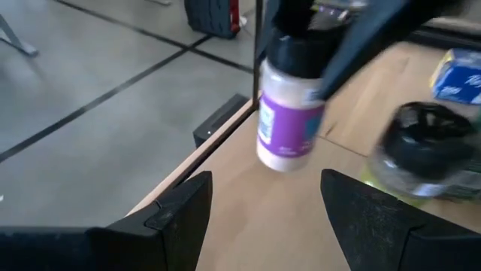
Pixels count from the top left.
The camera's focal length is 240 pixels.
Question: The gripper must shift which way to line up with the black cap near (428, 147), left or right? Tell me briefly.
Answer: Horizontally, the black cap near (428, 147) is offset from the gripper to the right.

